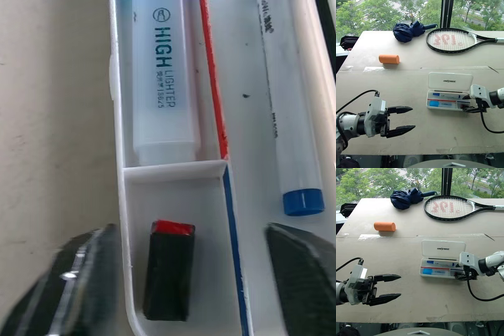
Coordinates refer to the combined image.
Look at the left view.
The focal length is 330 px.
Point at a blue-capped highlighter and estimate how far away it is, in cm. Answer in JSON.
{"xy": [163, 74], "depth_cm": 12.4}
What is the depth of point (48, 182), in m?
0.130
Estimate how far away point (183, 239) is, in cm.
11.0
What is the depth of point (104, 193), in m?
0.128
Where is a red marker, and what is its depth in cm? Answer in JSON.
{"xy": [169, 270], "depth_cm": 10.7}
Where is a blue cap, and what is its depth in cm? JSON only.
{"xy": [303, 202], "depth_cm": 11.2}
